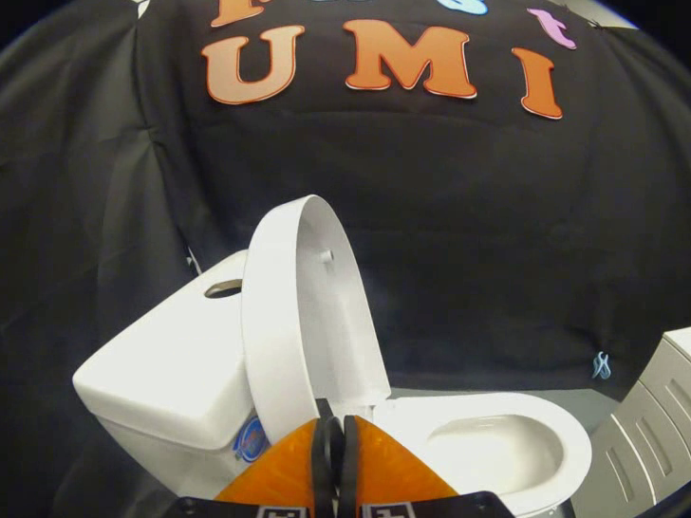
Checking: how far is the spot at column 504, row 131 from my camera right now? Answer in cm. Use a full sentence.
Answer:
In camera coordinates, the spot at column 504, row 131 has a depth of 82.6 centimetres.
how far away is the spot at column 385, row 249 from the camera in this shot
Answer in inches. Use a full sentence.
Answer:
The depth of the spot at column 385, row 249 is 39.2 inches.
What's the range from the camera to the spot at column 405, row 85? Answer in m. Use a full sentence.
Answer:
The spot at column 405, row 85 is at a depth of 0.797 metres.
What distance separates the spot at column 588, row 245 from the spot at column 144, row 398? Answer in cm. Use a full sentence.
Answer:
Between the spot at column 588, row 245 and the spot at column 144, row 398, the distance is 130.6 centimetres.
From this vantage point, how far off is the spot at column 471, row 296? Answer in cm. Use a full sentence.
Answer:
The z-distance from the camera to the spot at column 471, row 296 is 102.9 centimetres.
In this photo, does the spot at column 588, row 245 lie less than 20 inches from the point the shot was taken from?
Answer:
Nope
